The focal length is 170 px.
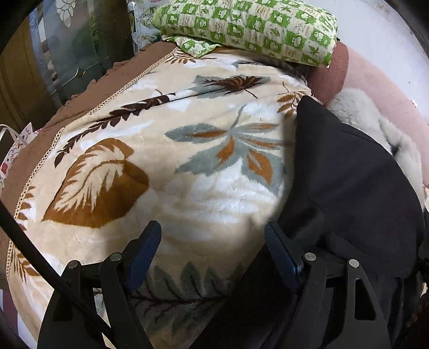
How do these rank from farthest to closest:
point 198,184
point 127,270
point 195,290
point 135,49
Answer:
point 135,49 → point 198,184 → point 195,290 → point 127,270

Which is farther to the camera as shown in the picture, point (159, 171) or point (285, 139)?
point (285, 139)

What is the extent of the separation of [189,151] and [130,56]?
0.794 metres

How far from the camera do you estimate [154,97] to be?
0.237m

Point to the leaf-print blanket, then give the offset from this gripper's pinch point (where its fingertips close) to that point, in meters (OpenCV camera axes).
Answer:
[161,150], offset (-0.060, -0.068, 0.052)

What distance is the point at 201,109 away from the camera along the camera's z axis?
0.780 ft

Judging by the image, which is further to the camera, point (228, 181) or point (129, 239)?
point (228, 181)

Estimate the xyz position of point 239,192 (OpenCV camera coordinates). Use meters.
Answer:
(0.025, 0.012, 0.161)

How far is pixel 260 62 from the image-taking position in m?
0.346

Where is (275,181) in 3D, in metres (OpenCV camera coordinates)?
(0.069, 0.003, 0.174)

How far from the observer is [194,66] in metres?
0.321

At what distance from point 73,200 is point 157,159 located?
109 mm

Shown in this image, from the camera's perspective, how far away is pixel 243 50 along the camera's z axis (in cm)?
33.4

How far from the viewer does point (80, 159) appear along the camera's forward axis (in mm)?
144

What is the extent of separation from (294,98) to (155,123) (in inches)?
10.52

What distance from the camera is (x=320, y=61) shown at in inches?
9.23

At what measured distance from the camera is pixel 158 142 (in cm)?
18.8

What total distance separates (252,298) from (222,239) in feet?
0.183
